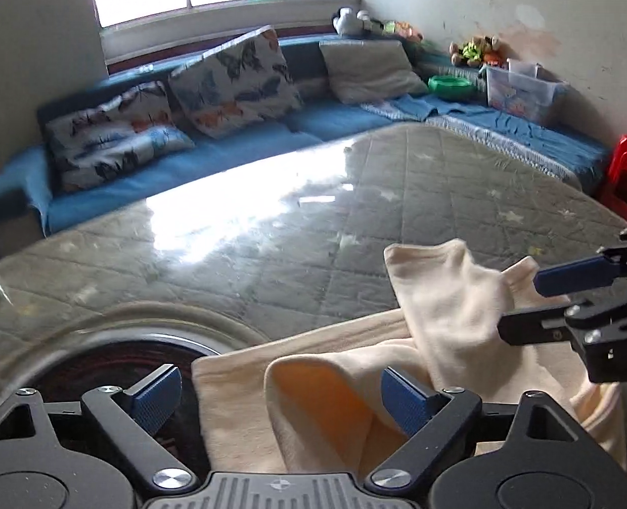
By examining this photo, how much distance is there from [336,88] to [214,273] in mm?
1979

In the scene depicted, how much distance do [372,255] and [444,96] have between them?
6.463 ft

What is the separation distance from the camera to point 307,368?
6.22 inches

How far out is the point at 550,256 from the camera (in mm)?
312

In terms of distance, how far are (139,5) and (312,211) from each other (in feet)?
8.691

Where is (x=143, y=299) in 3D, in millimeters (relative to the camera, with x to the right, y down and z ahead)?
(-144, 37, 293)

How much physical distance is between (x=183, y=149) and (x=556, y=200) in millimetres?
1474

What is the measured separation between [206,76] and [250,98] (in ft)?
0.828

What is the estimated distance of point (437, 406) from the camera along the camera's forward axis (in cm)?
9.7

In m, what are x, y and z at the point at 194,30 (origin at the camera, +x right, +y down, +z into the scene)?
(-0.792, -1.589, 2.181)

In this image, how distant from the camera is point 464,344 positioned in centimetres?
20.9

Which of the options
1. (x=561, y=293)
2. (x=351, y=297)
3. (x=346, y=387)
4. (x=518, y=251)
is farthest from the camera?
(x=518, y=251)

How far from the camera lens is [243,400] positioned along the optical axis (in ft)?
0.692

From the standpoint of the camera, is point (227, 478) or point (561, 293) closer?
point (227, 478)

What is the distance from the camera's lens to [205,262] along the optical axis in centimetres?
32.9

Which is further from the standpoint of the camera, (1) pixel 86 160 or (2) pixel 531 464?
(1) pixel 86 160

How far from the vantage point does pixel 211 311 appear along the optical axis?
27.9 cm

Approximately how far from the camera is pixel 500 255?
12.45 inches

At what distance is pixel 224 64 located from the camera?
5.454 feet

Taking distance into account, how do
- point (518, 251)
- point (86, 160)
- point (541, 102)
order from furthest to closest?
point (541, 102), point (86, 160), point (518, 251)

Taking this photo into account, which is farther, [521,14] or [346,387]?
[521,14]

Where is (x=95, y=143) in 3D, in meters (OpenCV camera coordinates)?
(-0.949, -0.512, 1.401)

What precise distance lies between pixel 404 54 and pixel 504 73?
0.715 m
